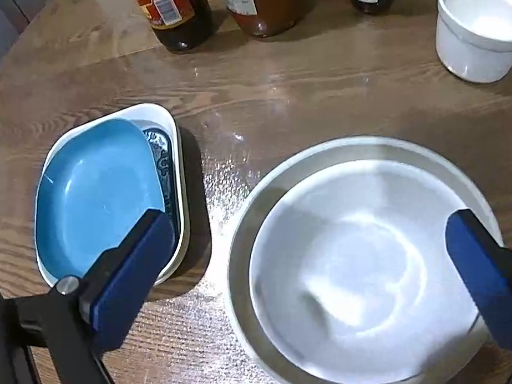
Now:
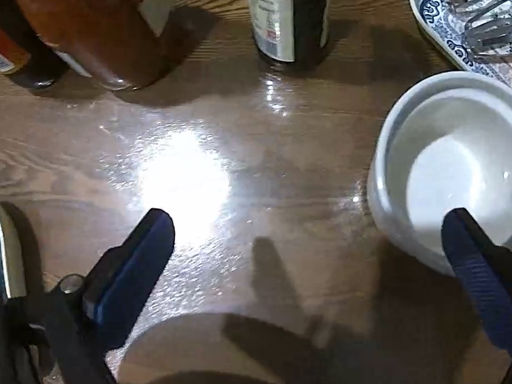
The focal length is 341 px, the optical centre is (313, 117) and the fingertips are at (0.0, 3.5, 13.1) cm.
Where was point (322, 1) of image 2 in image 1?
out of view
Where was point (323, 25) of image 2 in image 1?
out of view
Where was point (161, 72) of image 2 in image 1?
[294, 22]
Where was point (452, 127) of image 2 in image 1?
[474, 4]
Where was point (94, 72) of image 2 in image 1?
[258, 12]
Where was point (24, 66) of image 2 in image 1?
[188, 20]
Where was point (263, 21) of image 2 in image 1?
out of view
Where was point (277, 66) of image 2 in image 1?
[366, 9]
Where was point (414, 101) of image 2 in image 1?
out of view
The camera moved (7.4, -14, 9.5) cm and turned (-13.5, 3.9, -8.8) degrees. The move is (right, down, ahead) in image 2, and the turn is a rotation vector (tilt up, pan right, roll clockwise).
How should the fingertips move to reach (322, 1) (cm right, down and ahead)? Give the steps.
In image 1: out of view, so can't triangulate
Estimated depth ≈ 14.6 cm
Right of the camera = (x - centre x) * depth / focal length = (322 - 313) * 14.6 / 341 = 0.4 cm
Down from the camera = (y - centre y) * depth / focal length = (1 - 117) * 14.6 / 341 = -5.0 cm
Offset = (right, down, depth) - fingertips = (0.4, -5.0, 14.6) - (0.0, 3.5, 13.1) = (0.4, -8.5, 1.5) cm
If I closed now, would that point be between the fingertips? no
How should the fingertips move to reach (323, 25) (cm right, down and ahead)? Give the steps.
In image 1: out of view, so can't triangulate
Estimated depth ≈ 16.7 cm
Right of the camera = (x - centre x) * depth / focal length = (323 - 313) * 16.7 / 341 = 0.5 cm
Down from the camera = (y - centre y) * depth / focal length = (25 - 117) * 16.7 / 341 = -4.5 cm
Offset = (right, down, depth) - fingertips = (0.5, -4.5, 16.7) - (0.0, 3.5, 13.1) = (0.5, -8.0, 3.6) cm
If I closed now, would that point be between the fingertips? no
